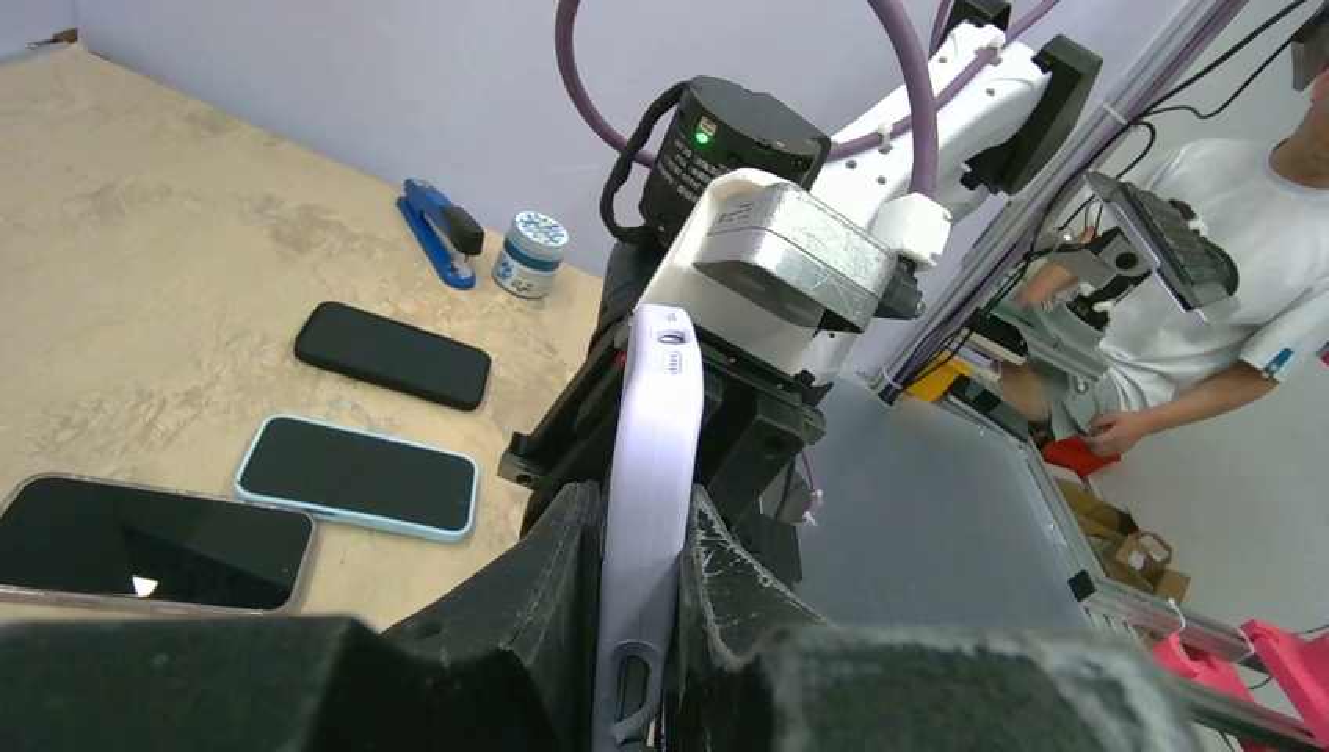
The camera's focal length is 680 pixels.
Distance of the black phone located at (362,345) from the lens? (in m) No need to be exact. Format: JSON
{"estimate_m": 0.55}

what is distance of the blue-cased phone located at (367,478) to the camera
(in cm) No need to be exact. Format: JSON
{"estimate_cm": 47}

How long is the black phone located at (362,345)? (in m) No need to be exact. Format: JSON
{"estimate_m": 0.15}

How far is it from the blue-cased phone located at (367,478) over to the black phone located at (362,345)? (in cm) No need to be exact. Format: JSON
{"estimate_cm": 14}

